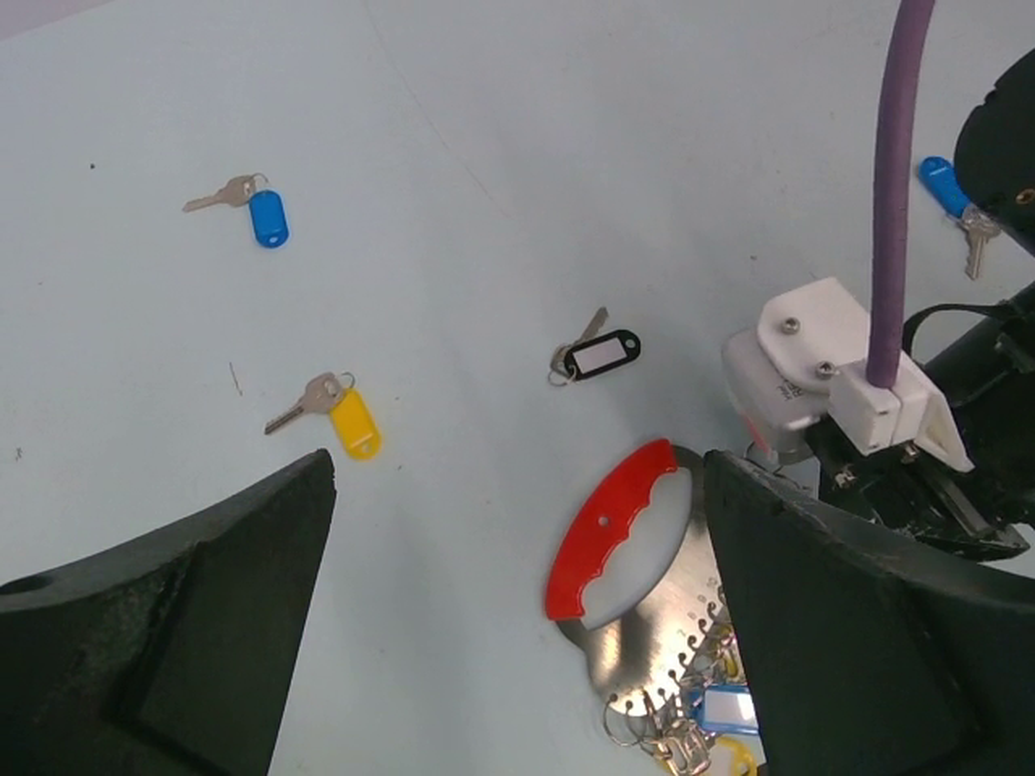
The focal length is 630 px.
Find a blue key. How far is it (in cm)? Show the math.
Location: (935, 170)
Edges: (925, 159), (964, 208)
Apparent span = √((964 − 925)² + (208 − 159)²) = 63 px
Actual span ≈ 4.2 cm
Distance from the camera = focal length × actual span / apparent span = 630 × 4.2 / 63 = 42.0 cm
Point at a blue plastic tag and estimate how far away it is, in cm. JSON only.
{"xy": [267, 206], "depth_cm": 43.3}
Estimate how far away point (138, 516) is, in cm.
36.6
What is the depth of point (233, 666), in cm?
9.8
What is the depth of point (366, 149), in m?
0.451
